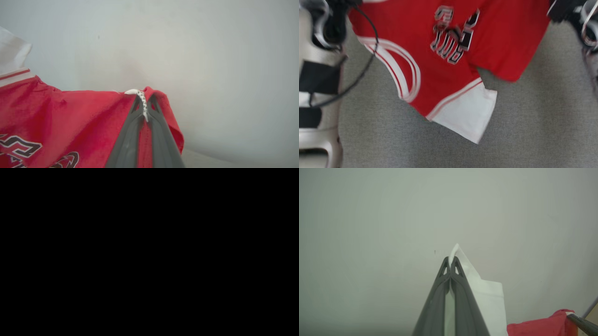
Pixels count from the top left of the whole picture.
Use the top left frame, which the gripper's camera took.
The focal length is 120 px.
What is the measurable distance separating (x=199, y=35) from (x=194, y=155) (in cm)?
31.7

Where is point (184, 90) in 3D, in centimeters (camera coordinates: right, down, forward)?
(10.9, -0.5, 35.6)

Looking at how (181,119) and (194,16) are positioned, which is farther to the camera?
(181,119)

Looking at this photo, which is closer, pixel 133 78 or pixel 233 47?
pixel 233 47

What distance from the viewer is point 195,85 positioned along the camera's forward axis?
33.5 cm

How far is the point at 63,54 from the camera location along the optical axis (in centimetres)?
47.4

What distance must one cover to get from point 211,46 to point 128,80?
27.6 cm

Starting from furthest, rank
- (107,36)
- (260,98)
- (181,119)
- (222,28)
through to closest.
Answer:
(181,119) > (107,36) > (260,98) > (222,28)

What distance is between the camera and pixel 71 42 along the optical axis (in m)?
0.427

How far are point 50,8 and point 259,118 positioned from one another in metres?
0.776

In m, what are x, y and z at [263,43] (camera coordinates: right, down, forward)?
(0.248, -0.105, 0.234)

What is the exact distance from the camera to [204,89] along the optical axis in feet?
1.086

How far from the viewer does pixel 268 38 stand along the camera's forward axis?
22.7 cm

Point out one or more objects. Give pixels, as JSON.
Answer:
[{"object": "garment", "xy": [70, 116]}]

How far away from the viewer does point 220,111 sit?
346 millimetres

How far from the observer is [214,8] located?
0.239m

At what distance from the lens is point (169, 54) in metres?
0.319

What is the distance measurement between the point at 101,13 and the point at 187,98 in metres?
0.367
